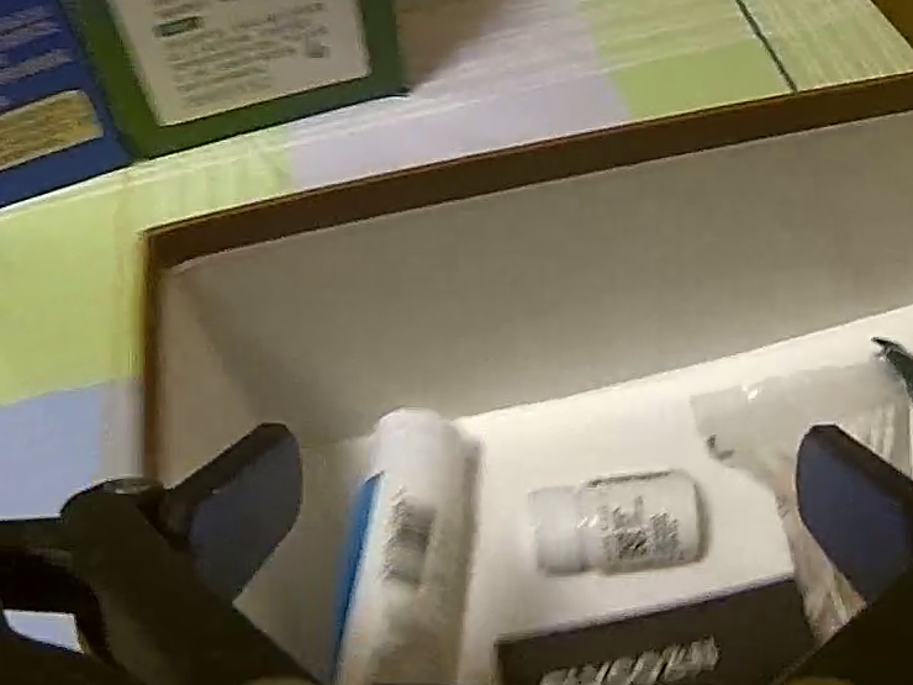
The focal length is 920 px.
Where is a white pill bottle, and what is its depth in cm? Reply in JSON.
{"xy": [621, 518], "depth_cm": 25.3}
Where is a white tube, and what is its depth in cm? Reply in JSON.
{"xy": [417, 515], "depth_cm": 24.6}
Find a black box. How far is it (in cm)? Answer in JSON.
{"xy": [644, 648], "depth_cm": 20.5}
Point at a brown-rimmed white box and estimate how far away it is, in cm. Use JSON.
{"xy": [681, 231], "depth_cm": 24.6}
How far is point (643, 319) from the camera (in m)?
0.27
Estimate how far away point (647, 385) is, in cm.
29.9
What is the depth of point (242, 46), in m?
0.35
